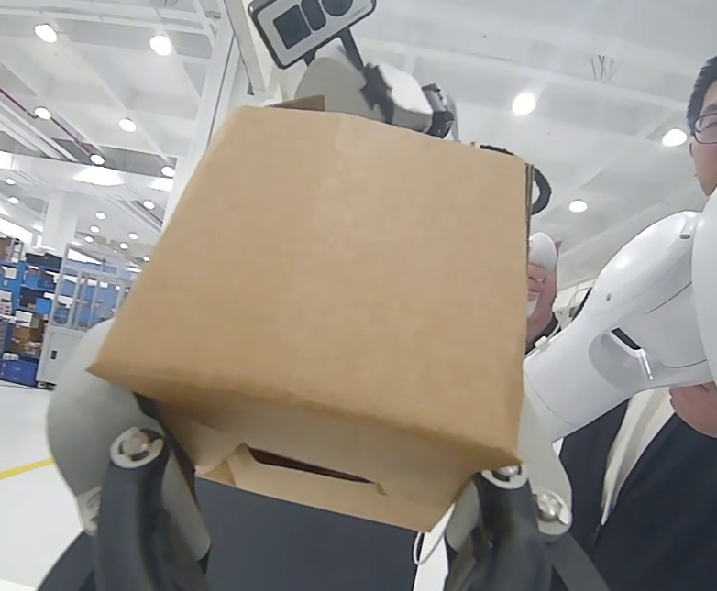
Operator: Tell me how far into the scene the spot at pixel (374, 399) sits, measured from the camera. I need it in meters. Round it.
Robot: roughly 0.08 m
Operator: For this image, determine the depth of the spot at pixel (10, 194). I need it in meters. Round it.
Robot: roughly 5.88 m
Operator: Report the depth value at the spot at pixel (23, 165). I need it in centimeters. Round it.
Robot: roughly 579 cm
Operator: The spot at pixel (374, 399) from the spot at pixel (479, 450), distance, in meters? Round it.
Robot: roughly 0.02 m
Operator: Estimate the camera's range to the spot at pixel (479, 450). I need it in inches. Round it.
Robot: roughly 3 in
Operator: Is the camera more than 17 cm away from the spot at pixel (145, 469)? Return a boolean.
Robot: false
